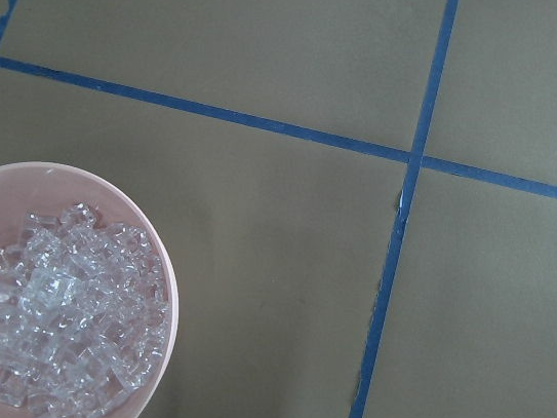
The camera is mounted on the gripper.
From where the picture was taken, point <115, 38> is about 44.5 cm away.
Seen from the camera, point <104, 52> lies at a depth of 44.3 cm.
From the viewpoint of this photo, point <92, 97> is 43.5 cm away.
